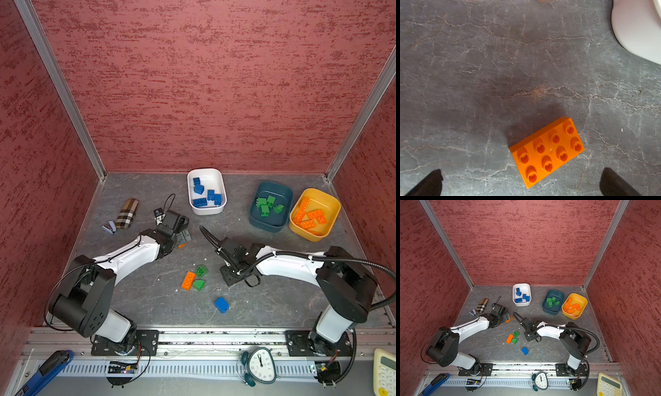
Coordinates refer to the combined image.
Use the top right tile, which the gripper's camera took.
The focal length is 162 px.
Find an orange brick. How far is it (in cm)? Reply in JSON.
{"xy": [546, 152], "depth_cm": 14.4}
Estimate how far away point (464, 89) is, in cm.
15.4
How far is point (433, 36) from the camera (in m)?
0.153
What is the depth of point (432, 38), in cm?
15.3
